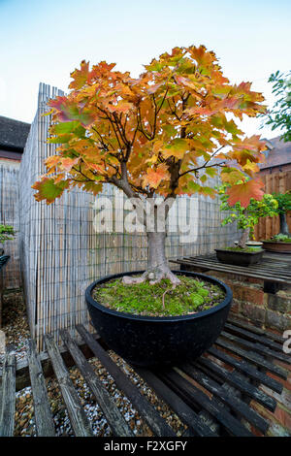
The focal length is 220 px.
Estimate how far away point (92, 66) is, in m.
0.562
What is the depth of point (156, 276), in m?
0.780
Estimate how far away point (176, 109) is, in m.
0.668
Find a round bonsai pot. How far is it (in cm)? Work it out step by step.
Pixel: (159, 329)
Edges: (95, 327), (223, 325)
Size in the image = sqrt((223 - 95)**2 + (327 - 325)**2) = 128 px
Actual size ~ 33.9 cm
Distance from the camera = focal length * actual size / size in the image = 220 * 33.9 / 128 = 58.3 cm
